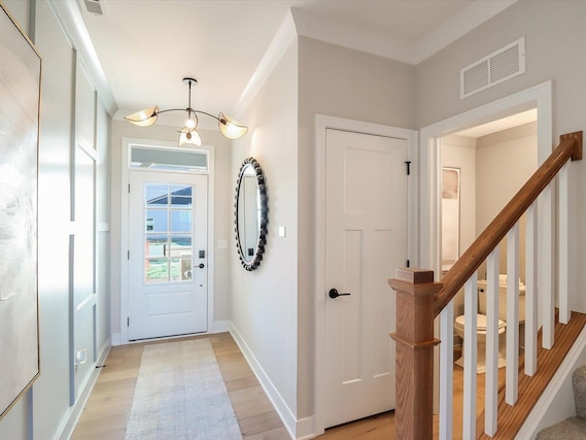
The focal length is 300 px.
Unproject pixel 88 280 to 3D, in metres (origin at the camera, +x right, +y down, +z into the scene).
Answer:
(-1.77, 0.52, 2.63)

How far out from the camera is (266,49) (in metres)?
2.46

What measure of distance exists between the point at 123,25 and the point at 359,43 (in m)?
1.69

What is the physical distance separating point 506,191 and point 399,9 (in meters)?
2.36

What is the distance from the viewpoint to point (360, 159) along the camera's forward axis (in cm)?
222

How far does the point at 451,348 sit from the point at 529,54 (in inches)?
67.4

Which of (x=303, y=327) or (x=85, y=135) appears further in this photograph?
(x=85, y=135)

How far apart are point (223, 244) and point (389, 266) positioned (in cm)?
250

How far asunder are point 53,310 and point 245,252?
177 cm

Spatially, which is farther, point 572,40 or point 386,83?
point 386,83

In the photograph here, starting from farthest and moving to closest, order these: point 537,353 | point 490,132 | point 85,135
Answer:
point 490,132, point 85,135, point 537,353

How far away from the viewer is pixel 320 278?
6.78 feet

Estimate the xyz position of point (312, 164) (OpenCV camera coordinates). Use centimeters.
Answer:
(14, -38, 208)

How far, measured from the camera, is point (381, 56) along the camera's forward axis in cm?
229

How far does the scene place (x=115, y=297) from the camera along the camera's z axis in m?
3.69

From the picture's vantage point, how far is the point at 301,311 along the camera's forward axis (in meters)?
2.05

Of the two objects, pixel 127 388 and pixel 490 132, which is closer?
pixel 127 388

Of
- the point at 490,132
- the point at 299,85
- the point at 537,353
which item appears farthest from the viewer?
the point at 490,132

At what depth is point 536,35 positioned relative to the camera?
1.66m

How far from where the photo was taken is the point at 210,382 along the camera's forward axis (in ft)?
9.08

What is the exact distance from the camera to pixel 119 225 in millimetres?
3697

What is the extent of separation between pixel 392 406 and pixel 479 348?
1.36 m

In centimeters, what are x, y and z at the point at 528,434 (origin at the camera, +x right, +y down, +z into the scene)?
(91, 83, 116)
